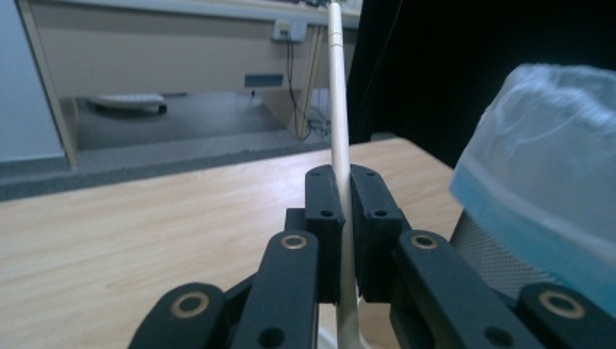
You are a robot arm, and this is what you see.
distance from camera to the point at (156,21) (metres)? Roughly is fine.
1.25 metres
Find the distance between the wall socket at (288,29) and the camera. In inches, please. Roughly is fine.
60 inches
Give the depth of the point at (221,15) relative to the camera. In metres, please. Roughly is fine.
1.35 metres
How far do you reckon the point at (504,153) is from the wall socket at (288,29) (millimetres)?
1498 millimetres
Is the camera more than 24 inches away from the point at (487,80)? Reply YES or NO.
YES
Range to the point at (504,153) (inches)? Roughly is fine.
8 inches
